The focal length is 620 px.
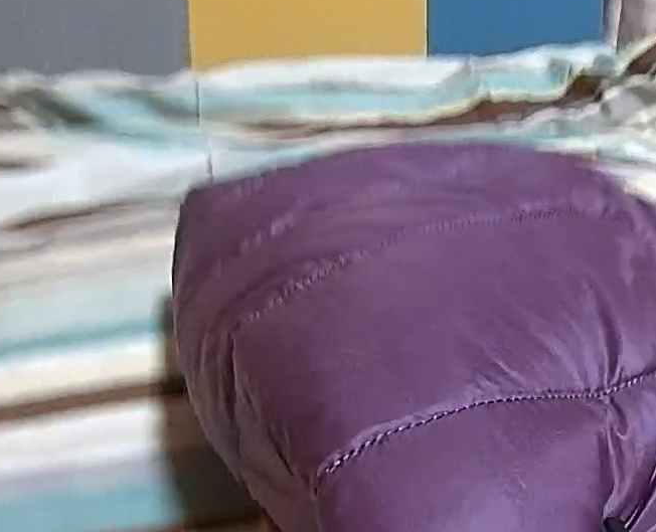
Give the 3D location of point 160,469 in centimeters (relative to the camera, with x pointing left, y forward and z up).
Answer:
(7.5, 25.2, -8.2)

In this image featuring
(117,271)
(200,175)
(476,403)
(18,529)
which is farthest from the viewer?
(200,175)

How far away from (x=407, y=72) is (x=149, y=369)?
779 millimetres

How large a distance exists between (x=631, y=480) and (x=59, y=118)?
2.844 ft

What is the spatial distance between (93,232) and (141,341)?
144 mm

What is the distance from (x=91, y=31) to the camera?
33.86 inches

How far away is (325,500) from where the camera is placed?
4.17 inches

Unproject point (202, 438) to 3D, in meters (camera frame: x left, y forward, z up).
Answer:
(0.057, 0.265, -0.073)

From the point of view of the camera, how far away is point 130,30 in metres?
0.87

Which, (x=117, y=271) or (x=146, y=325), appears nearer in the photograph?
(x=146, y=325)

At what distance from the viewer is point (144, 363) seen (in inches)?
12.26

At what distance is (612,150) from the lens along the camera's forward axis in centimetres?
66.5

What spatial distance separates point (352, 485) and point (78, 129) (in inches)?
30.53

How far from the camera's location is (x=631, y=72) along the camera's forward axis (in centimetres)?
92.7

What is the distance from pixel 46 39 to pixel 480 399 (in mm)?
950

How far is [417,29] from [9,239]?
0.75 m

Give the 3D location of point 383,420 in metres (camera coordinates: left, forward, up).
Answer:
(-0.010, 0.115, -0.029)

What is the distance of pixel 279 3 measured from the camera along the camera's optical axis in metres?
0.91

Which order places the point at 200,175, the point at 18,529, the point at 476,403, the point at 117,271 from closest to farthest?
the point at 476,403, the point at 18,529, the point at 117,271, the point at 200,175

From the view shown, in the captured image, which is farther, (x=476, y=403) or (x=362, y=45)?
(x=362, y=45)

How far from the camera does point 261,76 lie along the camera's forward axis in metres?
0.90

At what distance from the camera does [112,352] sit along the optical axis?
0.32 meters

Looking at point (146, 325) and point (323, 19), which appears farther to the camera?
point (323, 19)
